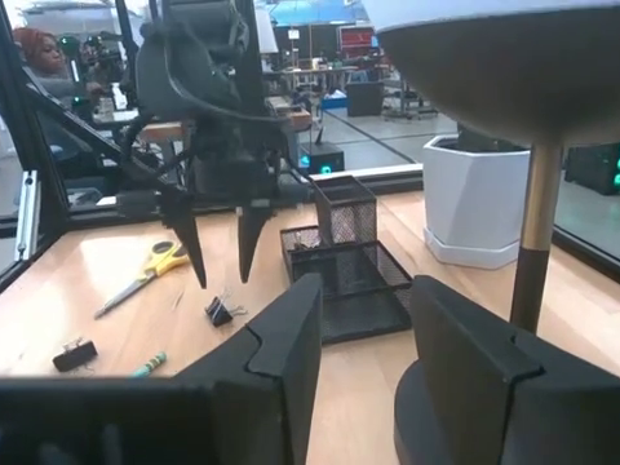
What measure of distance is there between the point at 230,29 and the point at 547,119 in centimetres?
30.3

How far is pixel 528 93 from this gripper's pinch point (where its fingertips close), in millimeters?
110

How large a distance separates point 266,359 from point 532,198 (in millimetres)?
204

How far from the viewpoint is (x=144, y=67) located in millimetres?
342

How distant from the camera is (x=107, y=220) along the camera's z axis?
2.458ft

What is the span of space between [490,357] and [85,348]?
42.3cm

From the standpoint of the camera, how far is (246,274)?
451mm

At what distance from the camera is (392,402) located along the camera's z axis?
32.4cm

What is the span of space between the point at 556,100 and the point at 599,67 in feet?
0.06

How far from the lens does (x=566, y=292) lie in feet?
1.47

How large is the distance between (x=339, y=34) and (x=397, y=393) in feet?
14.60

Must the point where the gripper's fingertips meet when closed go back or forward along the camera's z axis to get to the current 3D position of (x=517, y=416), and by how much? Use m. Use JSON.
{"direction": "back", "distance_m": 0.052}

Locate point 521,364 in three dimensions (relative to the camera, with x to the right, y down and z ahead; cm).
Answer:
(3.1, 1.9, 6.0)

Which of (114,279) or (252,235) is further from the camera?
(114,279)

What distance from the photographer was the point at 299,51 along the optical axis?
4.12m

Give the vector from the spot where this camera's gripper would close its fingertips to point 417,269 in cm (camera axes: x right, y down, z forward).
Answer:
(12.0, 2.8, 41.2)

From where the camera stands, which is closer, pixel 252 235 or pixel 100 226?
pixel 252 235

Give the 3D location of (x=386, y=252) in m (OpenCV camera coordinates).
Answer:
(0.102, 0.026, 0.547)

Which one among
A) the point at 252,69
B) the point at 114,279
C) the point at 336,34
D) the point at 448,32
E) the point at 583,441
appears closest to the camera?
the point at 583,441

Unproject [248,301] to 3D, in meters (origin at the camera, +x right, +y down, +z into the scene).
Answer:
(-0.069, 0.079, 0.483)

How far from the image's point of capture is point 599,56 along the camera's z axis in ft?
0.43

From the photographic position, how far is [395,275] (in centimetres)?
50.2

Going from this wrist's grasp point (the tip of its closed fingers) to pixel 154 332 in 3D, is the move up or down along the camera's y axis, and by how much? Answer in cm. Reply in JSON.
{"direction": "down", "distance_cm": 8.5}

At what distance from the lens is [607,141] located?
0.18 m

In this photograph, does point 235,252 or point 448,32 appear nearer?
point 448,32

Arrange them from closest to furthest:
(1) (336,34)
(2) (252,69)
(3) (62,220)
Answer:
(2) (252,69) → (3) (62,220) → (1) (336,34)

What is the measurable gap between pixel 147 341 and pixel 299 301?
0.38m
